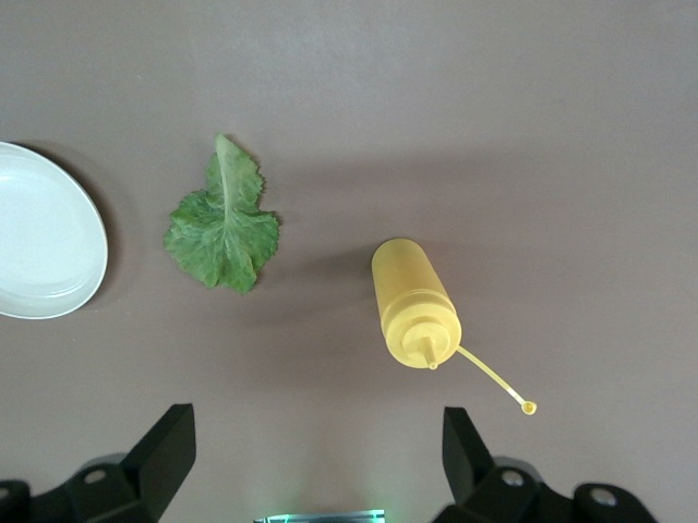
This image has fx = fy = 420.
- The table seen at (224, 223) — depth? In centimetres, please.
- Roughly 45.6 centimetres from the viewpoint.
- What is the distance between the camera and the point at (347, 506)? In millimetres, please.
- I'd estimate 632 millimetres.
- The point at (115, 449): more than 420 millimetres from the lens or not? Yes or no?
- Yes
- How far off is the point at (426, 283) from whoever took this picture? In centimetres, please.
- Depth: 36.5 centimetres.
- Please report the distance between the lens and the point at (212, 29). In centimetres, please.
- Somewhere near 40.4 centimetres.
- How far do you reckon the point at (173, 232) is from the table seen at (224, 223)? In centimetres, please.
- I'd say 5.7 centimetres.
